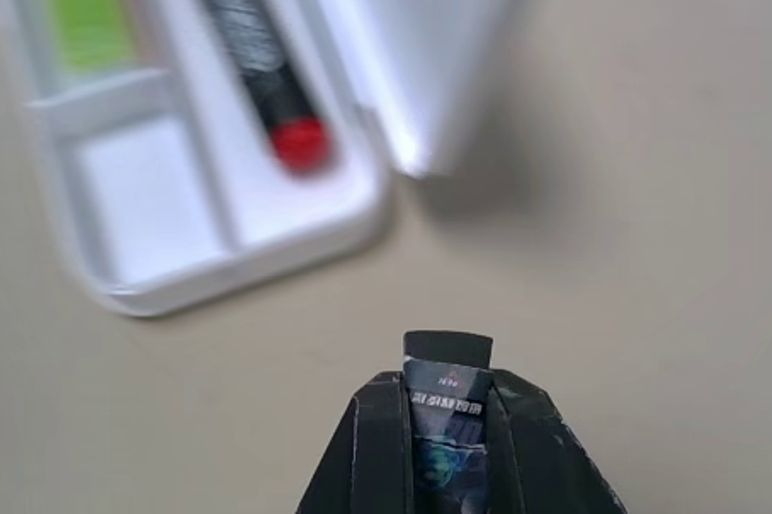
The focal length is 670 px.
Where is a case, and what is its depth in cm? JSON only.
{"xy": [175, 208], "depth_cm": 19.1}
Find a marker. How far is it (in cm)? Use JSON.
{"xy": [237, 9], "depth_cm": 19.3}
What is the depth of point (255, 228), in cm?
18.9
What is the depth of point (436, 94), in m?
0.162
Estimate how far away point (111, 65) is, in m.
0.192
